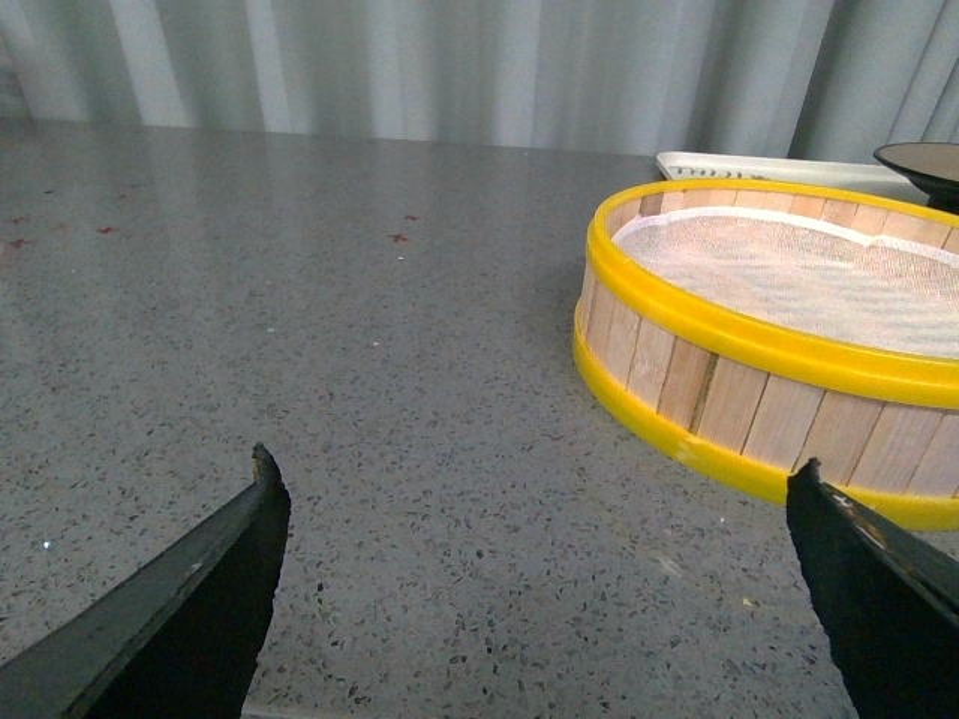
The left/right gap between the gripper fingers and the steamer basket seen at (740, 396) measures 84mm to the right.
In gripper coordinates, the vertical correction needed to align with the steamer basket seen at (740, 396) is 45mm down.
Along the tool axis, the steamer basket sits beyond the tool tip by 100mm.
